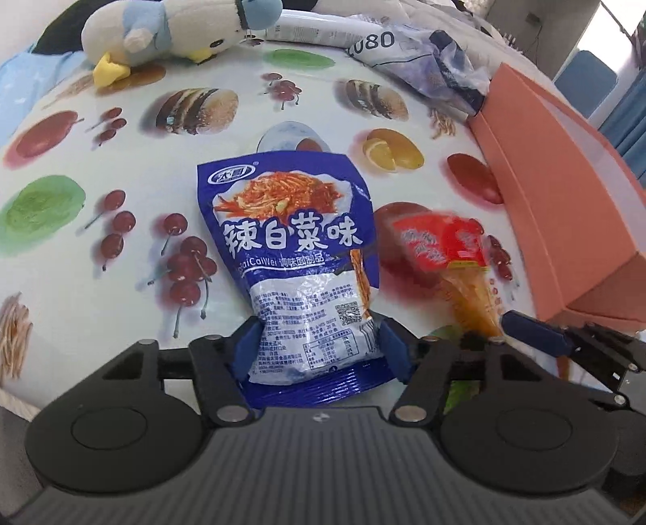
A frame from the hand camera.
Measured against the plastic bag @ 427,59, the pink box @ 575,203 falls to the right in the image.
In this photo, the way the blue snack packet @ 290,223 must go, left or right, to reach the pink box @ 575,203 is right.
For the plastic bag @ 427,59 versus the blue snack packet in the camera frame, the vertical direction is up.
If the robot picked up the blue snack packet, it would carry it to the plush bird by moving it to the left in the frame.
